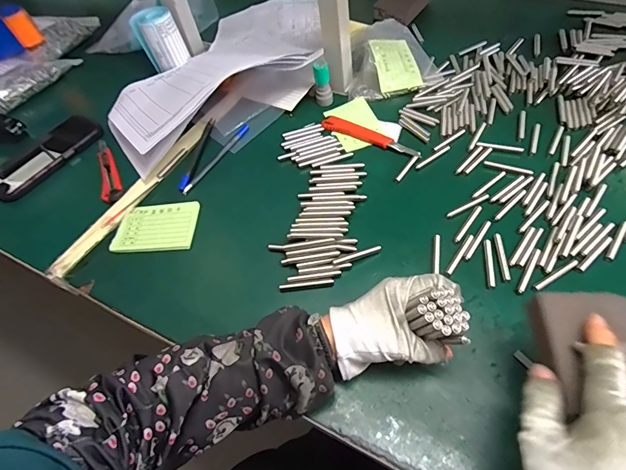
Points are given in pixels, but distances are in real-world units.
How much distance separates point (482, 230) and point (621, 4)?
586 mm

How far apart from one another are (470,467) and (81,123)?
2.355 ft

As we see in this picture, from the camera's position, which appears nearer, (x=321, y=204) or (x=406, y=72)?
(x=321, y=204)

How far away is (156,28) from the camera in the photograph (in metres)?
0.63

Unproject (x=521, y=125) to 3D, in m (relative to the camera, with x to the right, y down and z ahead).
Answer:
(0.289, -0.150, 0.523)

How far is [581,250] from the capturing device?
1.308ft

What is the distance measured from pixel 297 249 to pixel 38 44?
27.52 inches

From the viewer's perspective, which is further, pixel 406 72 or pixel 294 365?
pixel 406 72

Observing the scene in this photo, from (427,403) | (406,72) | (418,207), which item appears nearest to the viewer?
(427,403)

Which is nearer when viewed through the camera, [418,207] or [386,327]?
[386,327]

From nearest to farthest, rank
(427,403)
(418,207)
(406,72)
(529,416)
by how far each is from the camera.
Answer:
(529,416) < (427,403) < (418,207) < (406,72)

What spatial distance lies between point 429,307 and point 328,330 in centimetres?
8.8

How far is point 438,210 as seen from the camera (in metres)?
0.46

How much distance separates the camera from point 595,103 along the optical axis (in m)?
0.53

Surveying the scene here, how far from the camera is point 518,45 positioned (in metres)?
0.64

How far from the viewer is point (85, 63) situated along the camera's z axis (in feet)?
2.58

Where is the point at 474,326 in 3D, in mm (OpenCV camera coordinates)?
(158, 89, 371)

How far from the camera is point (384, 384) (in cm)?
35.6

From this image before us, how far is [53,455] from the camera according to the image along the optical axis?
0.25 meters

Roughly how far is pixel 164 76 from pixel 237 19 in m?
0.22

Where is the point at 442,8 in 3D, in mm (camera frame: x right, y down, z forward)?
(298, -516, 877)

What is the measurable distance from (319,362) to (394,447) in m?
0.10

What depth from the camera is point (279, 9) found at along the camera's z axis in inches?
29.63
